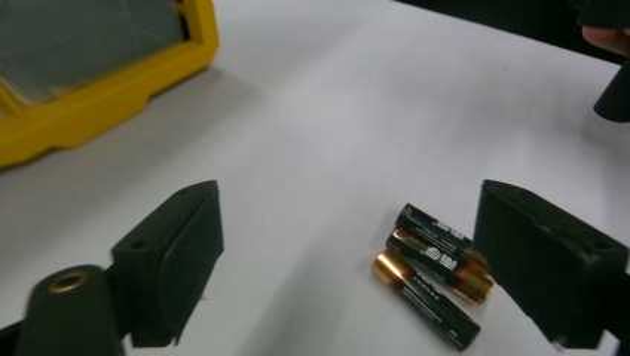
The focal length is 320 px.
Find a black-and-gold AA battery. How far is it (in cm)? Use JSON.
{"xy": [453, 325], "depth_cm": 13.6}
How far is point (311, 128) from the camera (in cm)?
22.6
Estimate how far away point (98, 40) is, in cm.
19.2
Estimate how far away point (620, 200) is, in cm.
20.4
